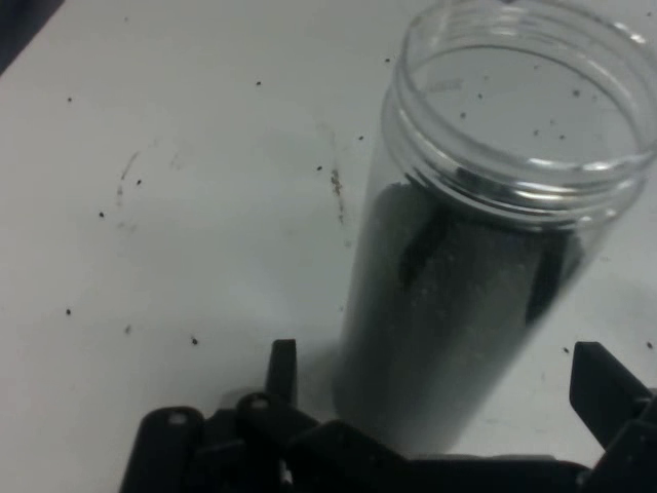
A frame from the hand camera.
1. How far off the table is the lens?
26.2 cm
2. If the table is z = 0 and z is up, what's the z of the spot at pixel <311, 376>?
0.0 cm
